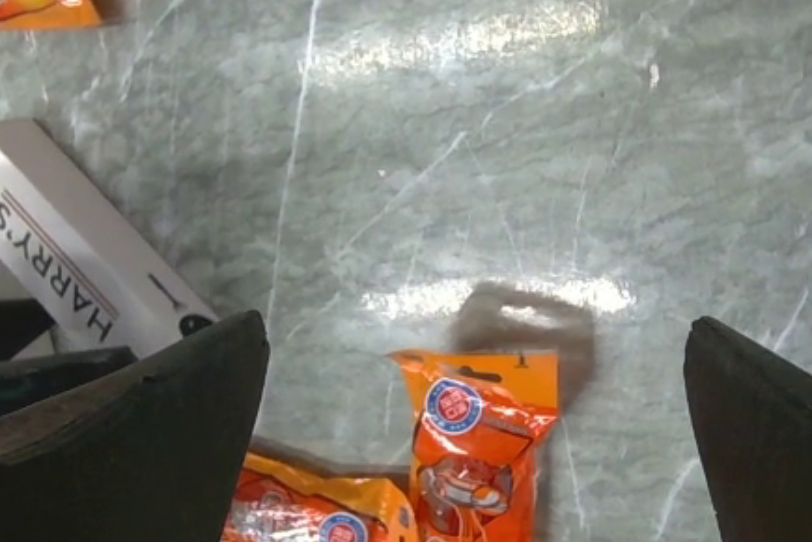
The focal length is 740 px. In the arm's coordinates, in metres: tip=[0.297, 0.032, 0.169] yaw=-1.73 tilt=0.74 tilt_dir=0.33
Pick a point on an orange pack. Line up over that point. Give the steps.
Orange pack: at (338, 539)
Spot straight below the gripper: (647, 199)
Gap right in the picture: about -0.139 m
Gap up in the picture: about -0.176 m
Picture right, in the arm's axes = (cos(yaw), sin(yaw)) = (cos(-1.73), sin(-1.73)) = (-0.159, -0.987)
Picture up, in the arm's axes = (-sin(yaw), cos(yaw)) = (0.987, -0.159)
Move = gap right * picture right + gap up * picture up = -0.139 * (-0.159, -0.987) + (-0.176) * (0.987, -0.159) = (-0.152, 0.165) m
New position = tip + move = (0.297, 0.032) + (-0.152, 0.165) = (0.145, 0.197) m
Distance to move = sqrt((-0.152)^2 + 0.165^2) = 0.224 m
Lined up to begin with (within 0.02 m)? 0.224 >= 0.02, so no
